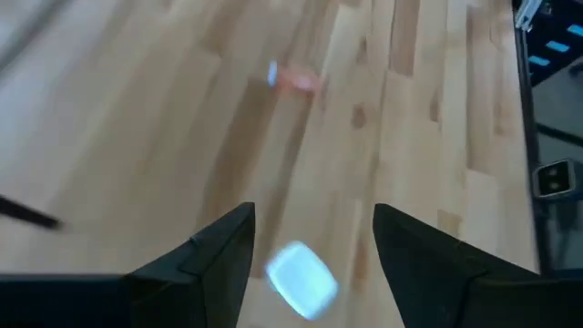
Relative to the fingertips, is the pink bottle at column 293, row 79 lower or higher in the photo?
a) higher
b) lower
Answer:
a
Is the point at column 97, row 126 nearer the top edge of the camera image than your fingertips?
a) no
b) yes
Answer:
b
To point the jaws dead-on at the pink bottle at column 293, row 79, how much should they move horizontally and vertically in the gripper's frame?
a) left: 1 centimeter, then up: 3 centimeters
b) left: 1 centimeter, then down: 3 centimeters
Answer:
a
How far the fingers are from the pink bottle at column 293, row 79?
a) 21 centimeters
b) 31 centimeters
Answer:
b
